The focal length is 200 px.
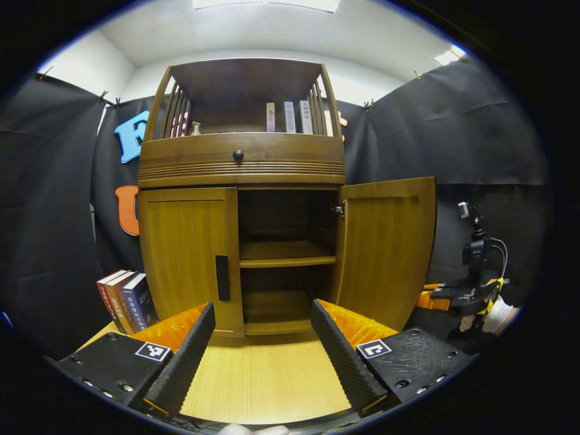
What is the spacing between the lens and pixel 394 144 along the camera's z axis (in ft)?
3.071

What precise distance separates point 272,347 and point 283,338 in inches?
2.61

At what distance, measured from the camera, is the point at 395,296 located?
11.97 inches

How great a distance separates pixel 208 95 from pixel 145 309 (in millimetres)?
991

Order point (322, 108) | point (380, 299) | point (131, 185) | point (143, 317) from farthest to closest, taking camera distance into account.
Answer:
point (131, 185) → point (322, 108) → point (143, 317) → point (380, 299)

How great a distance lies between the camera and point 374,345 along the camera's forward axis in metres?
0.071

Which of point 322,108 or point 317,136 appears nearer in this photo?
point 317,136

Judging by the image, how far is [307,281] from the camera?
849 mm

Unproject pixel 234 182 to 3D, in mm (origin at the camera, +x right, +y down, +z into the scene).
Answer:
(-129, -93, 433)

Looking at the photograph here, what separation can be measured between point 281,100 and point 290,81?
14.7 centimetres

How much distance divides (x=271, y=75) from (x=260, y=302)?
1034 millimetres

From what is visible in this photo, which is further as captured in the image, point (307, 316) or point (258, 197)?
point (258, 197)

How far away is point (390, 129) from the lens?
3.084 ft

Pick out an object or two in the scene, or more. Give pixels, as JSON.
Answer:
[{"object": "pale counter", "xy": [268, 374]}, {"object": "shoe cabinet", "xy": [244, 199]}]

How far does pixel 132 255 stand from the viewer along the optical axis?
0.755 metres

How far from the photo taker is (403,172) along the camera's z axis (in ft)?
2.991

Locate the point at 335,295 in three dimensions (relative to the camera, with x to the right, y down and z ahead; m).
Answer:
(0.138, 0.256, 0.514)

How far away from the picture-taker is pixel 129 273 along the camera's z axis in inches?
18.85
